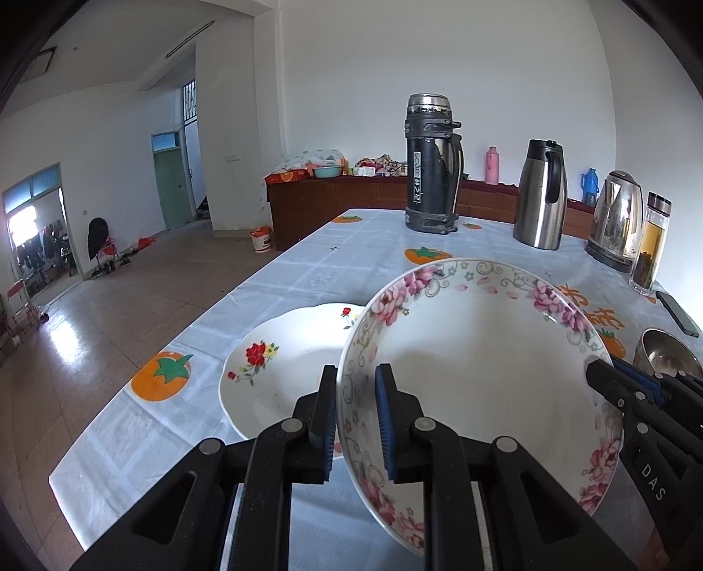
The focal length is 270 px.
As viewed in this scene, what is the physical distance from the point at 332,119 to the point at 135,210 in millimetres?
4231

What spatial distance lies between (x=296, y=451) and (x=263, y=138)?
347.2 centimetres

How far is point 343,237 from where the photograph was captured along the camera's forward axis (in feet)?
1.93

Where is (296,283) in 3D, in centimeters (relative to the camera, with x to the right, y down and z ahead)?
(-8.9, -2.8, 40.7)

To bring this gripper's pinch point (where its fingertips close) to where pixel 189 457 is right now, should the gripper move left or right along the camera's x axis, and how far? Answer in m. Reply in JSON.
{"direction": "left", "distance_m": 0.046}

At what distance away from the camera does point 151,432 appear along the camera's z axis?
17.5cm

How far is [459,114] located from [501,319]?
8.706 ft

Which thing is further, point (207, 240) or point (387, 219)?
point (207, 240)

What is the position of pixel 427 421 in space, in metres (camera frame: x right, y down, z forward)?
(0.023, 0.038, 0.079)

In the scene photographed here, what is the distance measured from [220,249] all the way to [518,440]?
3730mm

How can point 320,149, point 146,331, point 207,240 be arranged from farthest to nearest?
1. point 207,240
2. point 320,149
3. point 146,331

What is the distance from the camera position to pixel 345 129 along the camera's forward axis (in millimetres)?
2411

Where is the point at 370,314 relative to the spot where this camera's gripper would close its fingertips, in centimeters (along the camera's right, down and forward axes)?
(0.8, -2.9, 0.5)

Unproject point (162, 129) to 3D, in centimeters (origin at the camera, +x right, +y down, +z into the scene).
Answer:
(-411.9, -371.7, 377.9)

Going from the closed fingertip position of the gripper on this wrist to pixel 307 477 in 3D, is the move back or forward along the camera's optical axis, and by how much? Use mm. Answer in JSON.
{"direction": "back", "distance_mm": 67}

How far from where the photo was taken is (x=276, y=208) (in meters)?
2.66

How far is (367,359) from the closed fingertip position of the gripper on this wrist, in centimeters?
1.0

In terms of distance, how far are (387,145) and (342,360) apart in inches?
109.09

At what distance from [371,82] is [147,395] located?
2972 millimetres

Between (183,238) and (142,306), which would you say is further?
(183,238)

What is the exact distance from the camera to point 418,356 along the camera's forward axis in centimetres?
14.9

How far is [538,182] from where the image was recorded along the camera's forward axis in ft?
1.52

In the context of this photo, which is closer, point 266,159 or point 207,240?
point 266,159

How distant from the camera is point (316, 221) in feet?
8.51

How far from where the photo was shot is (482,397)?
13.7cm

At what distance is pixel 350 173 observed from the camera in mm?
2479

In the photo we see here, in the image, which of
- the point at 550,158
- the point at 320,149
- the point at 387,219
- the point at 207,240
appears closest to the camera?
the point at 550,158
